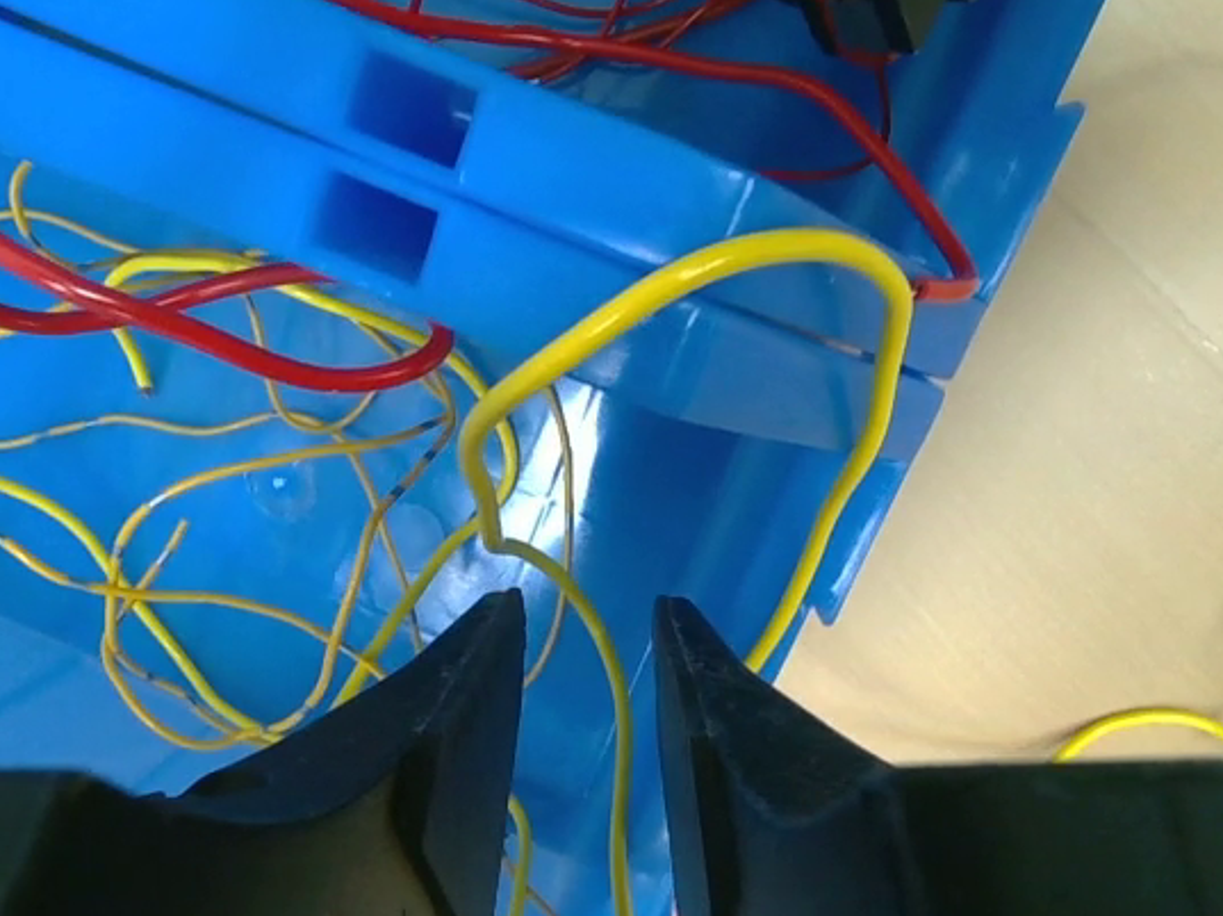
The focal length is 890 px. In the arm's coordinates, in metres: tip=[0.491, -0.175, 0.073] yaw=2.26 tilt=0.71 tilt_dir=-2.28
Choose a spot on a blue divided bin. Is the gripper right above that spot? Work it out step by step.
Blue divided bin: pixel (192, 101)
Going straight down, the gripper lands at: (630, 540)
Offset right in the image: about -0.023 m
Offset up in the image: about 0.066 m
Image right, in the arm's axes = (cos(yaw), sin(yaw)) = (cos(2.26), sin(2.26)) = (-0.636, 0.772)
Image up, in the arm's axes = (-sin(yaw), cos(yaw)) = (-0.772, -0.636)
Move = offset right * image right + offset up * image up = -0.023 * (-0.636, 0.772) + 0.066 * (-0.772, -0.636) = (-0.036, -0.060) m
Goal = tip + move = (0.491, -0.175) + (-0.036, -0.060) = (0.455, -0.235) m
Distance to move = sqrt((-0.036)^2 + (-0.060)^2) = 0.070 m
Lined up (within 0.02 m)? 0.070 >= 0.02, so no
